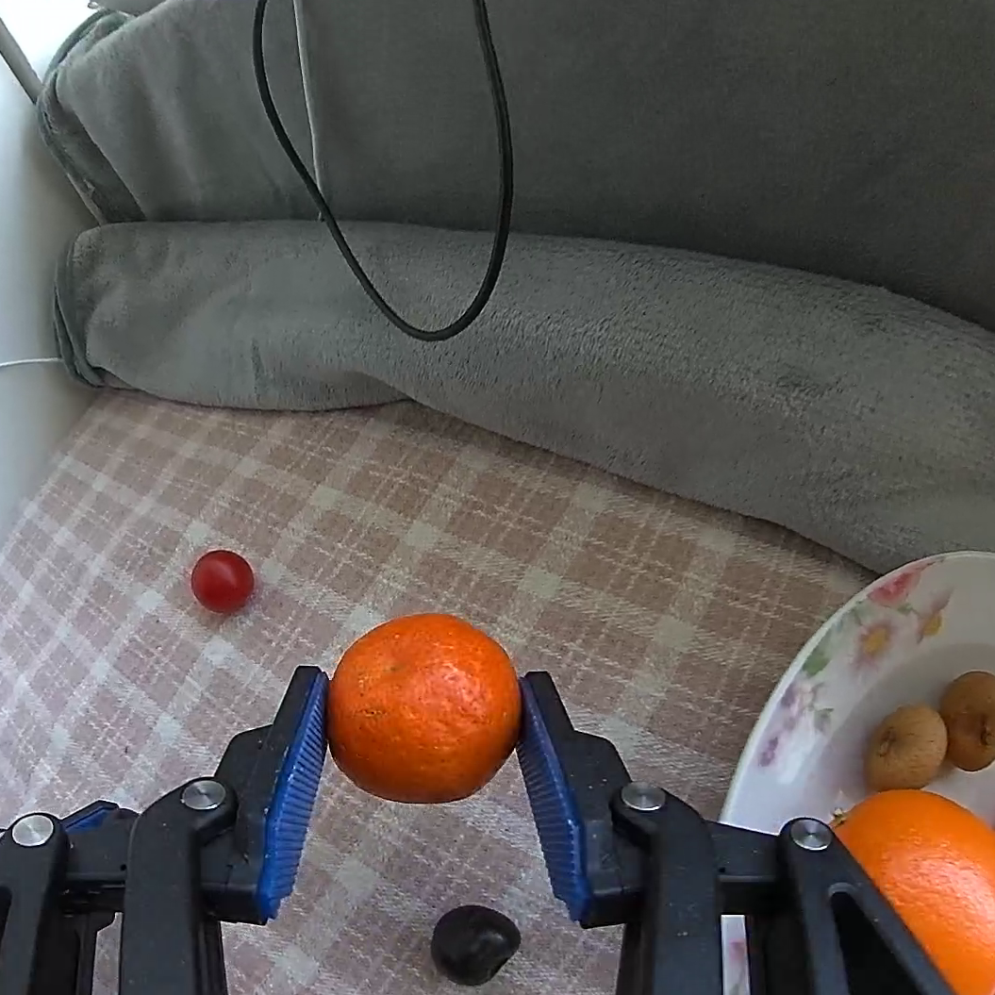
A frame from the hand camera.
Teleop here, how wide is the tangerine at pixel 424,702 so I can set the jaws? Reply in plain English.

Just about 1.5 inches.

Which has the lower depth value, the red cherry tomato at pixel 221,574 or the flowered plate at pixel 781,766? Reply in plain English.

The flowered plate, it seems.

